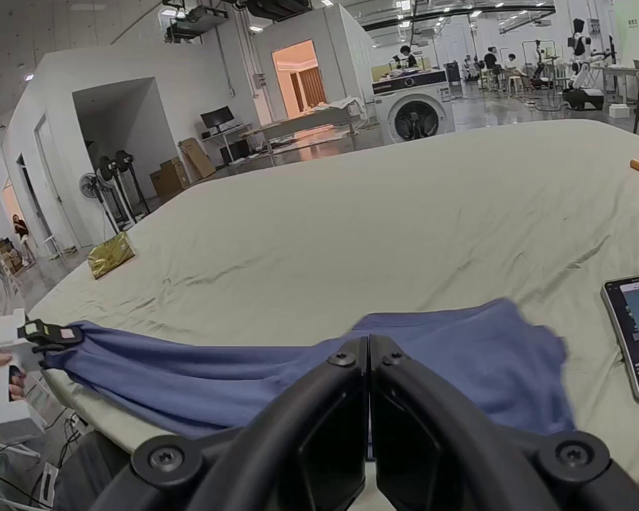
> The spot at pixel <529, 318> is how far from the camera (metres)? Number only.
0.25
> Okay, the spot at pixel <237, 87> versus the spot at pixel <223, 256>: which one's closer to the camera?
spot at pixel <223, 256>
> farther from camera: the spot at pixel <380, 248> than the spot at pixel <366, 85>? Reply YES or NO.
NO
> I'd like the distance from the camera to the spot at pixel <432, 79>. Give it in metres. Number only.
1.75
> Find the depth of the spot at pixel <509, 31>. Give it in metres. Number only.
4.87
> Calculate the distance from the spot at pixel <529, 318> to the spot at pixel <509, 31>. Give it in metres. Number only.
8.90
